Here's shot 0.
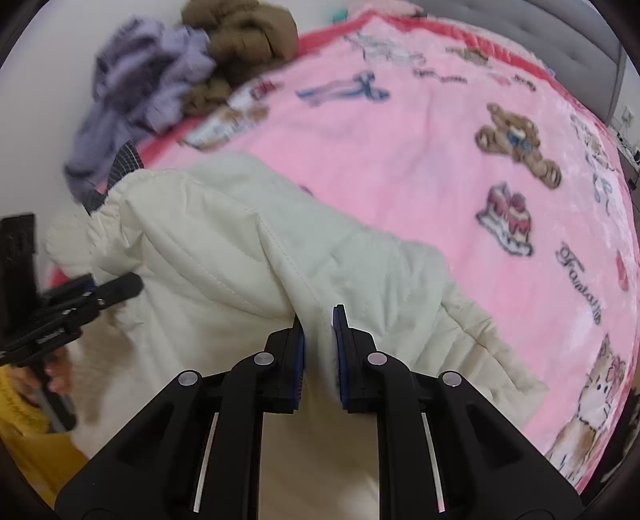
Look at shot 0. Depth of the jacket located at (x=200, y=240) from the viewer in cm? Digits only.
14.6
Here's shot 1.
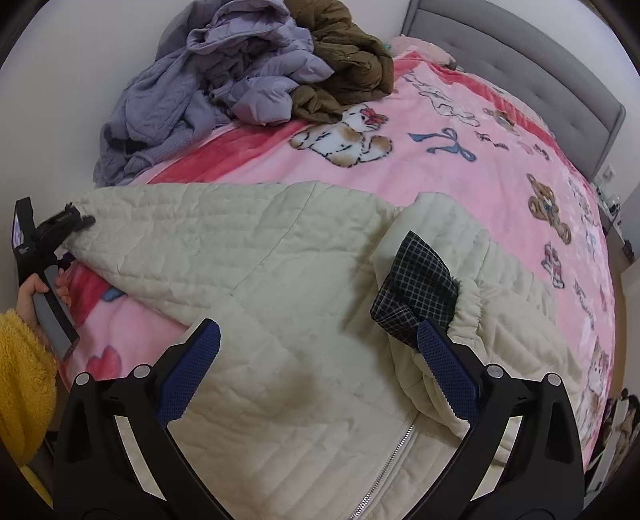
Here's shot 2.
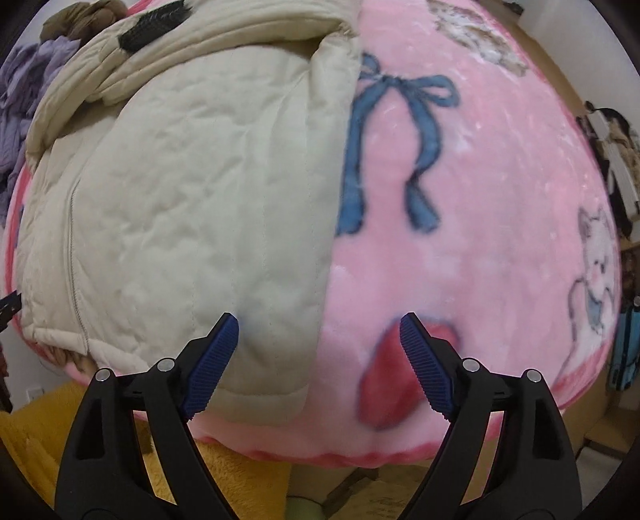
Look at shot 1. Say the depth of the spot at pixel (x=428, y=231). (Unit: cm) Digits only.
23.8
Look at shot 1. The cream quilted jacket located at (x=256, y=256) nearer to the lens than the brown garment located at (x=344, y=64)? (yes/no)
yes
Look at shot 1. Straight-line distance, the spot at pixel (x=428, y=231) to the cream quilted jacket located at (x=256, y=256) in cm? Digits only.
18.1
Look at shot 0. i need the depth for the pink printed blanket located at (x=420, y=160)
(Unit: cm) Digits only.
31.0
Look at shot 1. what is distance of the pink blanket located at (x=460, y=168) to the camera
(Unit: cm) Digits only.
43.8
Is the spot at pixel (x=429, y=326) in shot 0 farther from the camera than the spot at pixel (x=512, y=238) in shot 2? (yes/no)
yes
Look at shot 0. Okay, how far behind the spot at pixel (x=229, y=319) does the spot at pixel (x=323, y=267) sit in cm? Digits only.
3.5
